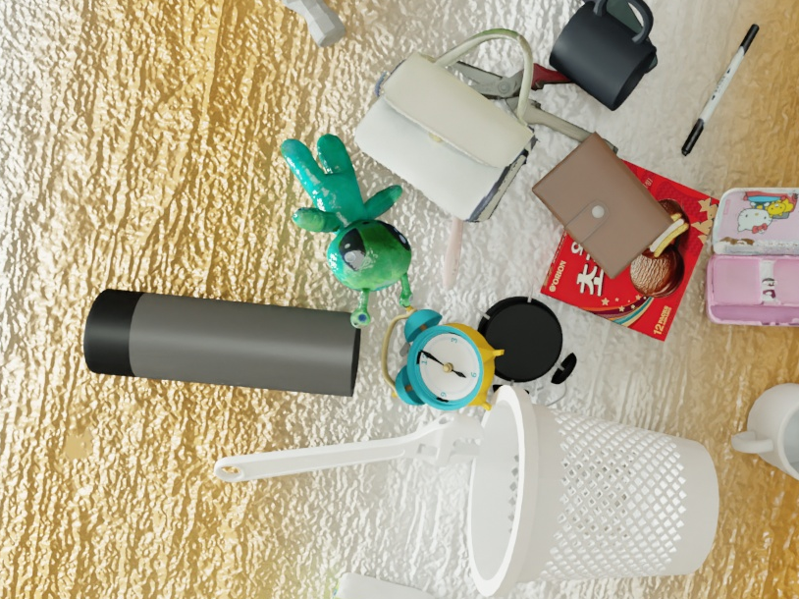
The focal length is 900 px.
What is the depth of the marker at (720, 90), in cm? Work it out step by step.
Opposite edges: (756, 24), (682, 155)
True size across the line of sight ≈ 15.4 cm
Size in the image = √((756 − 682)² + (155 − 24)²) = 150 px
Distance = focal length × true size ÷ size in the image = 900 × 15.4 ÷ 150 = 92.4 cm
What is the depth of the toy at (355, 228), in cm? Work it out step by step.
Opposite edges: (327, 133), (361, 327)
True size across the line of sight ≈ 19.0 cm
Size in the image = √((361 − 327)² + (327 − 133)²) = 197 px
Distance = focal length × true size ÷ size in the image = 900 × 19.0 ÷ 197 = 86.8 cm
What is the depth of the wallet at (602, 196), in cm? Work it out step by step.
Opposite edges: (562, 160), (643, 251)
True size across the line of sight ≈ 12.0 cm
Size in the image = √((643 − 562)² + (251 − 160)²) = 122 px
Distance = focal length × true size ÷ size in the image = 900 × 12.0 ÷ 122 = 88.5 cm
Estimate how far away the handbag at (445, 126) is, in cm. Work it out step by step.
Opposite edges: (513, 32), (414, 188)
True size across the line of sight ≈ 17.5 cm
Size in the image = √((513 − 414)² + (188 − 32)²) = 185 px
Distance = focal length × true size ÷ size in the image = 900 × 17.5 ÷ 185 = 85.1 cm
